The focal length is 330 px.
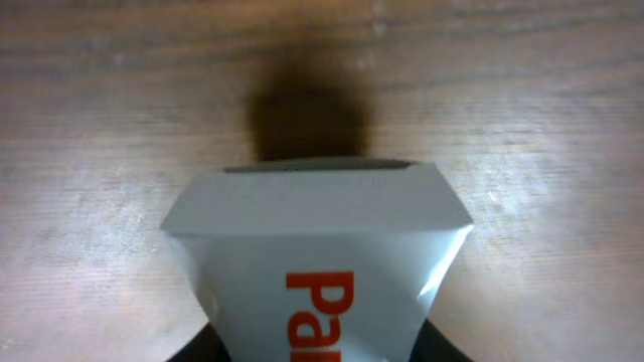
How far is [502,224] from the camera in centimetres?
9.8

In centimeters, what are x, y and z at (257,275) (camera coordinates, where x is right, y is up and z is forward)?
(-1.1, -1.5, 5.2)

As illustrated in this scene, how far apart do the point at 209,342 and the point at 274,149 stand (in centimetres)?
4.4

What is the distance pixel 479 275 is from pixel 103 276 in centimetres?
12.0

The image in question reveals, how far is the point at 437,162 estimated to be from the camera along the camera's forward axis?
0.278 feet

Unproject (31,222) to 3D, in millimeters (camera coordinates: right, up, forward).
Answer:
(-79, -11, 87)

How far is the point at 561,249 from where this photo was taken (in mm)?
105

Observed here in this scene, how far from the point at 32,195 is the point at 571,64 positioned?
5.30 inches

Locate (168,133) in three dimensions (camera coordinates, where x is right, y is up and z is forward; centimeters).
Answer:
(-3.6, 1.1, 7.6)

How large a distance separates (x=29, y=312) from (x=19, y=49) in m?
0.09

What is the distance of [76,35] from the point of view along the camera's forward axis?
0.07m

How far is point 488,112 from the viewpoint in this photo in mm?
78

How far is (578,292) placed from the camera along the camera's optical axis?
11.7 cm

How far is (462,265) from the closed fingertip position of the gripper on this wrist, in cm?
4.8

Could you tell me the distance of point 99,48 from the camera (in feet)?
0.22

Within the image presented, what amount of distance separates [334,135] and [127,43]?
4.8 cm

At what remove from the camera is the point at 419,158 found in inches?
3.30

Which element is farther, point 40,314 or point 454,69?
point 40,314

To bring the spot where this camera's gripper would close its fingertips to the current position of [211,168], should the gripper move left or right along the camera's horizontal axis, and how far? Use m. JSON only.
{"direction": "left", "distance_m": 0.027}

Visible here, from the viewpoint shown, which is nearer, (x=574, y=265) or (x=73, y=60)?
(x=73, y=60)

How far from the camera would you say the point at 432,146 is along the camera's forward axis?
0.270 feet

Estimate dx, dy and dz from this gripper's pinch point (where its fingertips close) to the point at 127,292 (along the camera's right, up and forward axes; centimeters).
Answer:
(-6.1, -0.1, 0.8)

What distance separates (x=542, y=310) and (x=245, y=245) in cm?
12.5

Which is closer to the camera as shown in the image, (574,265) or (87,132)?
(87,132)

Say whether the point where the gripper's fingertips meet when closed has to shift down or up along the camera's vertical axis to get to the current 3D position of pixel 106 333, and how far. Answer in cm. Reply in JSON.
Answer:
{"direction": "down", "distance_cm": 1.9}
